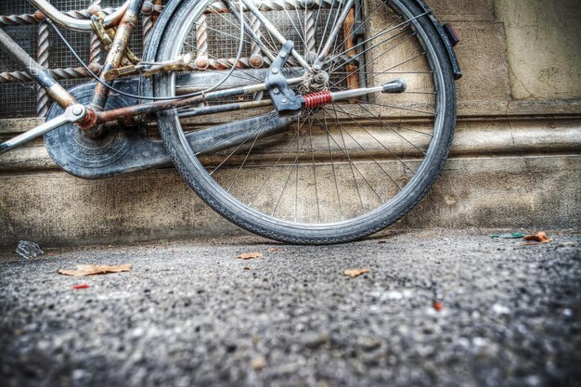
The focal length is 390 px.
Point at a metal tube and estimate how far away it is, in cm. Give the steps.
Position in the image: (182, 101)
Opposite edges: (96, 118), (301, 79)
Size in pixels = sqrt((301 - 96)^2 + (118 - 79)^2) = 209 px
Actual size: about 43.2 cm
Distance from the camera = focal length * actual size / size in pixels = 390 * 43.2 / 209 = 80.6 cm
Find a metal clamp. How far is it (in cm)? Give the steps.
Position in the image: (281, 84)
Opposite edges: (282, 45), (284, 114)
Size in pixels = sqrt((284 - 282)^2 + (114 - 45)^2) = 69 px
Actual size: about 14.3 cm
Distance from the camera = focal length * actual size / size in pixels = 390 * 14.3 / 69 = 80.8 cm
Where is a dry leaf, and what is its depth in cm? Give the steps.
Position in the image: (95, 269)
Opposite edges: (58, 272), (130, 266)
Size in pixels = sqrt((130 - 58)^2 + (272 - 266)^2) = 72 px
Actual size: about 12.3 cm
Distance from the camera = focal length * actual size / size in pixels = 390 * 12.3 / 72 = 66.6 cm
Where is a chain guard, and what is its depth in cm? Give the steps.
Position in the image: (106, 147)
Opposite edges: (45, 135), (164, 148)
Size in pixels = sqrt((164 - 45)^2 + (148 - 135)^2) = 120 px
Actual size: about 26.7 cm
Distance from the camera = focal length * actual size / size in pixels = 390 * 26.7 / 120 = 86.8 cm
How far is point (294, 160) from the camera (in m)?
1.008
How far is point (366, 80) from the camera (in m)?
1.061
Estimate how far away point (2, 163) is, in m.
0.972
